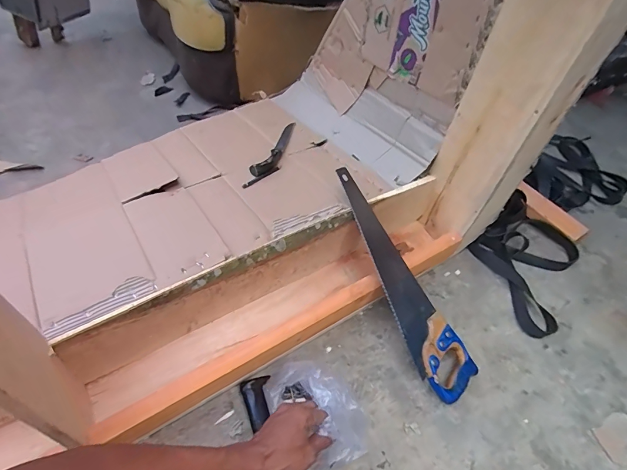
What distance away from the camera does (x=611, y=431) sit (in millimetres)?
679

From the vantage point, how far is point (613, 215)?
42.70 inches

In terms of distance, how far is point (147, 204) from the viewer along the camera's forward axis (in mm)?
758

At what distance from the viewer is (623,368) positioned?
0.76 meters

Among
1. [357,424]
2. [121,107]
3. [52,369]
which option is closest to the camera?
[52,369]

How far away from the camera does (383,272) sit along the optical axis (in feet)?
2.40

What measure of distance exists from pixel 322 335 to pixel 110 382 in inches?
15.84

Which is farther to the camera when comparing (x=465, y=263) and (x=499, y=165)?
(x=465, y=263)

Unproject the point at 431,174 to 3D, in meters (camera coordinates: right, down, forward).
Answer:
(0.272, -0.141, 0.869)

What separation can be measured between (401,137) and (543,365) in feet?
1.88

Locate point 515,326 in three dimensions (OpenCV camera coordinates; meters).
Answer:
(0.427, 0.196, 0.809)

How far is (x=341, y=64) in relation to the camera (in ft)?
3.25

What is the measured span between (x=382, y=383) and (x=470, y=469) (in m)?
0.18

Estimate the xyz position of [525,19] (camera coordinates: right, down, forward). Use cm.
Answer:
(34.1, -35.0, 61.6)

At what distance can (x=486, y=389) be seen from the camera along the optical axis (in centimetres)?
71.0

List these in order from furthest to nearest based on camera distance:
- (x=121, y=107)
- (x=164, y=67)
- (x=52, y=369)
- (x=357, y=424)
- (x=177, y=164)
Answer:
1. (x=164, y=67)
2. (x=121, y=107)
3. (x=177, y=164)
4. (x=357, y=424)
5. (x=52, y=369)

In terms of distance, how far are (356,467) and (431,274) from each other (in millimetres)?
457

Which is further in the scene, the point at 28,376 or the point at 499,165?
the point at 499,165

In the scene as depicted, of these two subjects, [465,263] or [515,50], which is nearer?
[515,50]

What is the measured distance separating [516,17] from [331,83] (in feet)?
1.67

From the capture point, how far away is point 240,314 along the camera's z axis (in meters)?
0.73

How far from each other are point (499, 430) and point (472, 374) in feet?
0.31

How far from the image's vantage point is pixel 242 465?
406 millimetres
